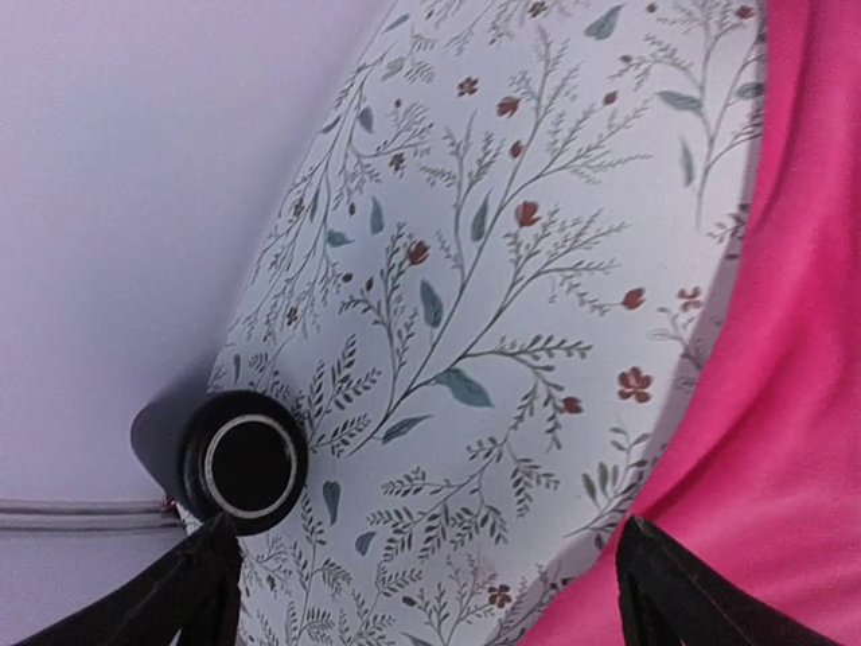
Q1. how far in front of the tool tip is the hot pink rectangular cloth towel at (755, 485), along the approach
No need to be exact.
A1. About 4 cm.

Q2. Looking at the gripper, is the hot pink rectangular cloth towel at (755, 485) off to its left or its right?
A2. Should be right.

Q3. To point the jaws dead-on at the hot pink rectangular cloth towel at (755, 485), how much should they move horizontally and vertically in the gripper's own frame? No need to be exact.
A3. Move 13 cm to the right and 3 cm down.

